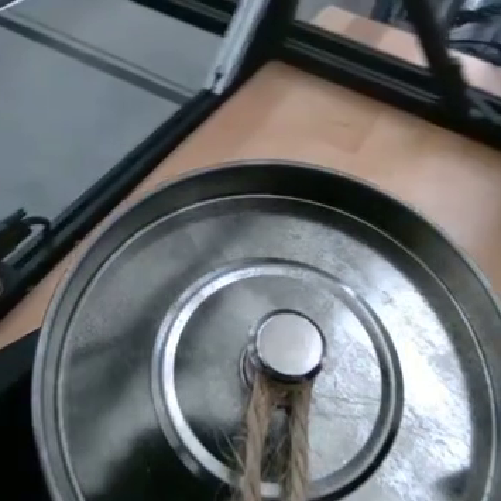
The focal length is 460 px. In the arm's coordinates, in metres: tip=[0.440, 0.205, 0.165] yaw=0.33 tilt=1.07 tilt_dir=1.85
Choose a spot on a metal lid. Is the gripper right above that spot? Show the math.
Metal lid: at (285, 349)
Where the gripper would land: (264, 327)
Error right in the picture ≈ -0.003 m
Error up in the picture ≈ -0.020 m
Picture right, in the arm's axes = (cos(yaw), sin(yaw)) = (cos(0.33), sin(0.33)) = (0.946, 0.324)
Picture up, in the arm's axes = (-sin(yaw), cos(yaw)) = (-0.324, 0.946)
Move = error right * picture right + error up * picture up = -0.003 * (0.946, 0.324) + (-0.020) * (-0.324, 0.946) = (0.004, -0.020) m
Target = tip + move = (0.440, 0.205) + (0.004, -0.020) = (0.444, 0.185) m
Length of the move = sqrt(0.004^2 + (-0.020)^2) = 0.02040 m
Lined up (within 0.02 m)? 0.02040 >= 0.02, so no
